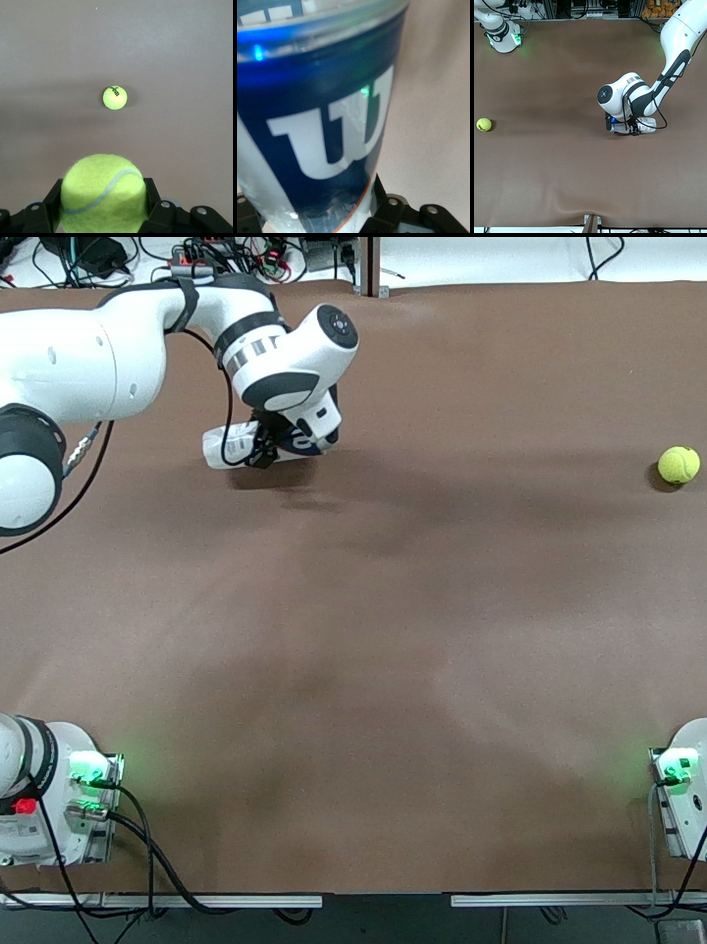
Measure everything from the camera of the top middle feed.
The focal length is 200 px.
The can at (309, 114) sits 3.1 in from the gripper's fingertips.
